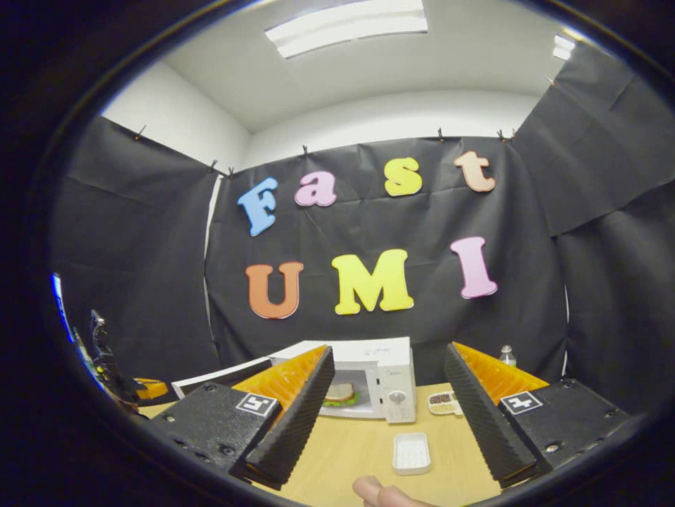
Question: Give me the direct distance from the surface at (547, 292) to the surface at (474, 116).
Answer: 173.4 centimeters

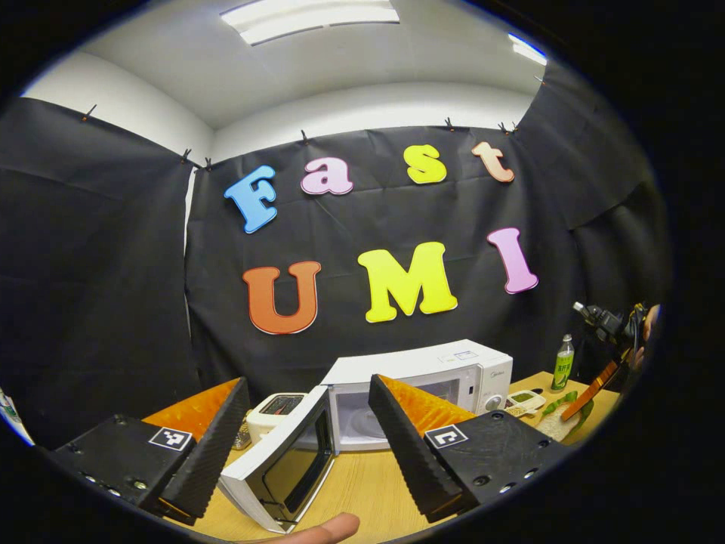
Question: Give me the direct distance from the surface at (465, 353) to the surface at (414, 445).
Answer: 49.3 centimeters

